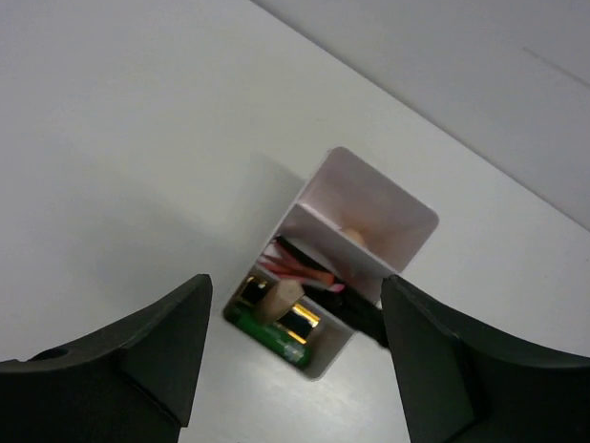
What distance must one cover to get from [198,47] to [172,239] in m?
0.212

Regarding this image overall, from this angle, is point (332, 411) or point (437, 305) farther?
point (332, 411)

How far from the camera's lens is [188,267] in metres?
0.355

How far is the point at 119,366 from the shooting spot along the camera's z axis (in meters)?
0.075

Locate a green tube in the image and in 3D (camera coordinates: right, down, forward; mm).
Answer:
(277,341), at (-15, 100, 312)

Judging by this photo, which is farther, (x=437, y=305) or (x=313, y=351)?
(x=313, y=351)

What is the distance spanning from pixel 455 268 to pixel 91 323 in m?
0.365

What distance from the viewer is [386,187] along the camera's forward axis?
27.6 cm

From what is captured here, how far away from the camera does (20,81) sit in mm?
367

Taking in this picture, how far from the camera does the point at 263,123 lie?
15.86 inches

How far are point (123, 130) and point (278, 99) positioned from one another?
162 millimetres

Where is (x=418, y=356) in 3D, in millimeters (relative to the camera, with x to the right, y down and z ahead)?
(35, 38, 104)

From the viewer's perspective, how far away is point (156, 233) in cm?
35.8

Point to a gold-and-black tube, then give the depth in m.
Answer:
(298,320), 0.334 m

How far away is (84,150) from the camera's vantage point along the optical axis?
363 mm

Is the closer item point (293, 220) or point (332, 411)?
point (293, 220)

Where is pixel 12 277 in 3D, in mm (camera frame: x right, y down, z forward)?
(-245, 49, 327)

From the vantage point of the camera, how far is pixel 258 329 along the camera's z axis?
0.309m

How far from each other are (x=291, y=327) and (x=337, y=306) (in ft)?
0.232
